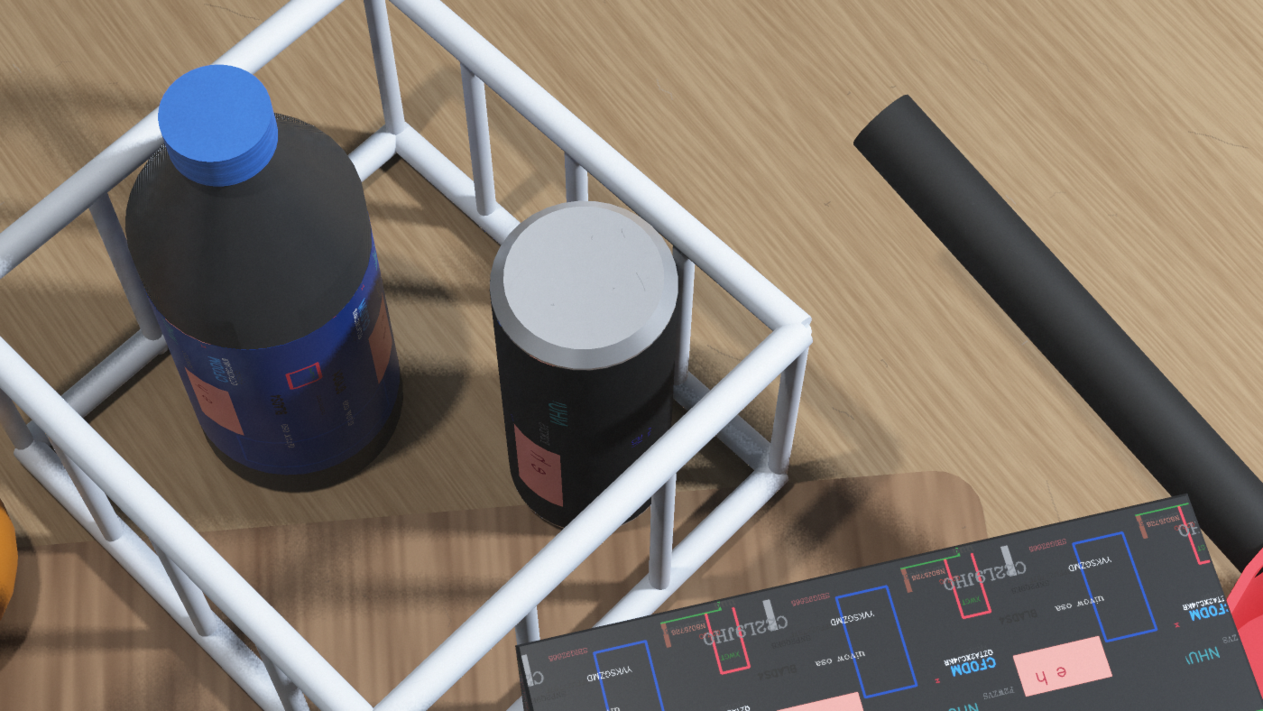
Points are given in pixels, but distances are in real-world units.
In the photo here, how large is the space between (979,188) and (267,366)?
0.704ft

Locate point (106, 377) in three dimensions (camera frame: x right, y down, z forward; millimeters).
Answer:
(-174, 7, 768)

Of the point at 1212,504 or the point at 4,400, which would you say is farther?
the point at 4,400

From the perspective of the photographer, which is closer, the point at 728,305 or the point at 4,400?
the point at 4,400

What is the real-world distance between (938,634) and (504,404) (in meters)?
0.221

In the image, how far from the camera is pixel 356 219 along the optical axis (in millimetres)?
659

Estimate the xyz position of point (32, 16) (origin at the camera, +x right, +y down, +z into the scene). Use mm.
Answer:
(-218, -123, 844)

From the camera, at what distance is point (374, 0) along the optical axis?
733 mm

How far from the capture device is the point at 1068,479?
768 millimetres

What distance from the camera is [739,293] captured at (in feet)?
2.190

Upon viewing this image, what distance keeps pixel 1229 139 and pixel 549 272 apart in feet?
0.980

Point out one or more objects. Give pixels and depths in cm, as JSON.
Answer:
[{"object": "bottle", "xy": [265, 284], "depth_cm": 64.3}]

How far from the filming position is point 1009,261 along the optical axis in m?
0.674

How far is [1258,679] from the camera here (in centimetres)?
73.4

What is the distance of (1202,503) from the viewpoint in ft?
2.178

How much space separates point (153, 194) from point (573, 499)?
0.169m

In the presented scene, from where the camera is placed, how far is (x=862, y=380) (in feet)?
2.568

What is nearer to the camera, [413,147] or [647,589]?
[647,589]
